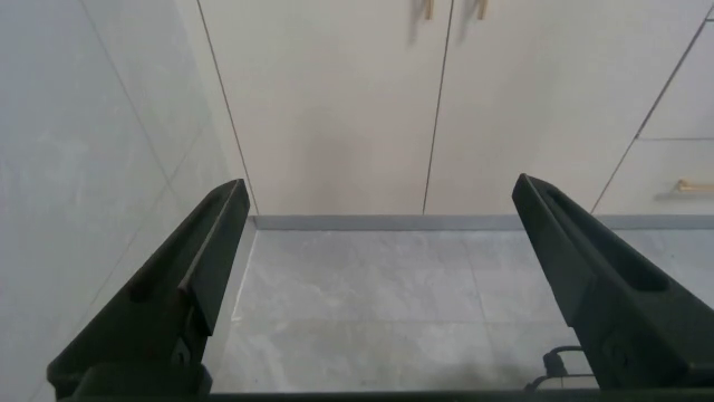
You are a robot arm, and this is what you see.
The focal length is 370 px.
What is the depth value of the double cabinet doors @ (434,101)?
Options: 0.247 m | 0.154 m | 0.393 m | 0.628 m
0.628 m
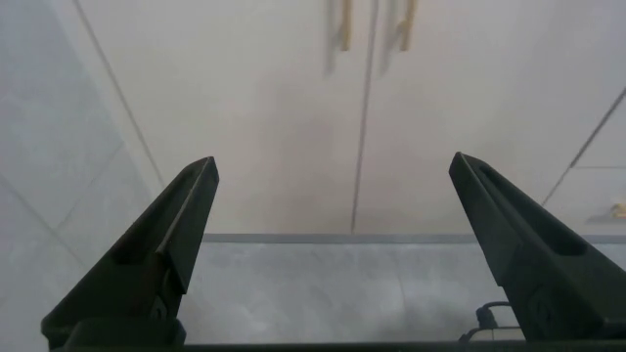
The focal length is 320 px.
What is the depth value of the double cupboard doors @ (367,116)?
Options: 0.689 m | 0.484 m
0.484 m
